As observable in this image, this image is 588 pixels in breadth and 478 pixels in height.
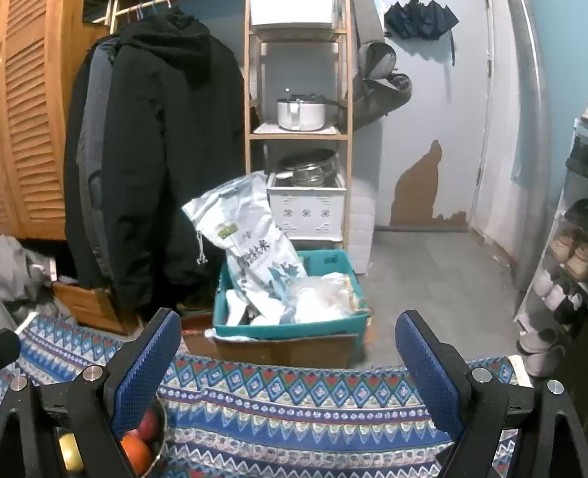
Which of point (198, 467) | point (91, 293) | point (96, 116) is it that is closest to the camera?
point (198, 467)

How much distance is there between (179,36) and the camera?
0.576 m

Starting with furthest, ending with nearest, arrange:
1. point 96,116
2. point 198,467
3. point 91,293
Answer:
point 91,293 > point 96,116 > point 198,467

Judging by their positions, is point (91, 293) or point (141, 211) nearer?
point (141, 211)

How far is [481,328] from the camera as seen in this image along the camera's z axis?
0.999 m

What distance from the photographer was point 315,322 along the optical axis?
2.019 feet

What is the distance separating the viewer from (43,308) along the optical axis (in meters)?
0.777

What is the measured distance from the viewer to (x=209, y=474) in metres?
0.297

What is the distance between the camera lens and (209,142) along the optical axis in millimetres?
724

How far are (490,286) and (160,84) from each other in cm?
158.5

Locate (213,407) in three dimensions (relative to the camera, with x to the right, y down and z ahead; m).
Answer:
(-0.126, 0.266, 0.396)

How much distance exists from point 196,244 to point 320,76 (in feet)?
2.406

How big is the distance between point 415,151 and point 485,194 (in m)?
0.554

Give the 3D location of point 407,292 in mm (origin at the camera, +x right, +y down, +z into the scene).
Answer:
(509, 241, 1240)

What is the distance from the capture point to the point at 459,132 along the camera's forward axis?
1.443 metres

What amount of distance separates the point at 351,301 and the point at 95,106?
764mm

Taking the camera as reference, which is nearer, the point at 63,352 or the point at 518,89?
the point at 63,352

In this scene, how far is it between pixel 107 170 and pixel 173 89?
0.252 meters

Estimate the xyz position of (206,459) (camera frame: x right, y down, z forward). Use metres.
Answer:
(-0.122, 0.314, 0.317)

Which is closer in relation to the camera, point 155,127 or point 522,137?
point 155,127

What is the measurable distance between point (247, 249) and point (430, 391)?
0.617m

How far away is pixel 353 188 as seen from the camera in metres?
1.151

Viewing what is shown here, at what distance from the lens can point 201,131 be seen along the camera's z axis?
2.274 ft
